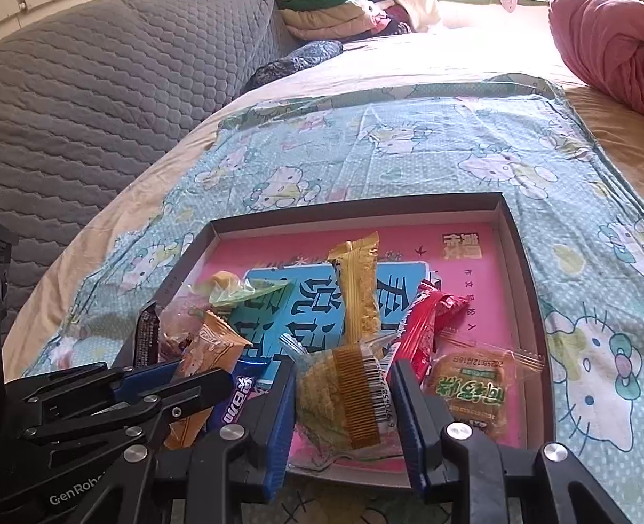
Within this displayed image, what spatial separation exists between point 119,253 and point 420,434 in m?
0.47

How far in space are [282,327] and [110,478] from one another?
7.56 inches

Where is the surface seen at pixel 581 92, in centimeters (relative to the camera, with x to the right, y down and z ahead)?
(52.5, -36.9, 45.2)

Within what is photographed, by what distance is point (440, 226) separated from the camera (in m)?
0.28

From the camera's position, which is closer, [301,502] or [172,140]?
[301,502]

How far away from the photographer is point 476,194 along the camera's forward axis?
253 millimetres

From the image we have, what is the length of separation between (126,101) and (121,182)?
230mm

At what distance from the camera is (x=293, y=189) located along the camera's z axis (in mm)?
408

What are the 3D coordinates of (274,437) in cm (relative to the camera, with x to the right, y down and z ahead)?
(-1.3, 4.5, 7.6)

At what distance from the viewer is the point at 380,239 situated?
28.8cm

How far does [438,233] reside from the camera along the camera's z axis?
271 millimetres

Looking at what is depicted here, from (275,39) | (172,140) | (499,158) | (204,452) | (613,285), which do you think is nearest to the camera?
(204,452)

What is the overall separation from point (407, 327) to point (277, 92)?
2.821ft

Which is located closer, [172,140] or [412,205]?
[412,205]

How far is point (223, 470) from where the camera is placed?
0.06 meters

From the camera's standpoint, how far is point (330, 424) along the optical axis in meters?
0.10

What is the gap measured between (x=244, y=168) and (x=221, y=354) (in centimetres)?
40.5

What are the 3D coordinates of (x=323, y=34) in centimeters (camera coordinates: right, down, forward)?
(-1.6, -123.6, 147.0)

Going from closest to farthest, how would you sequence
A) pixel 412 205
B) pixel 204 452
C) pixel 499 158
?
pixel 204 452 < pixel 412 205 < pixel 499 158

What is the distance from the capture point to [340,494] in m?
0.14

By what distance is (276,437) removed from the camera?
3.00 inches

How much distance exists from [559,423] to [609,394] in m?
0.04

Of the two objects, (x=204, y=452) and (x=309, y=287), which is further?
(x=309, y=287)
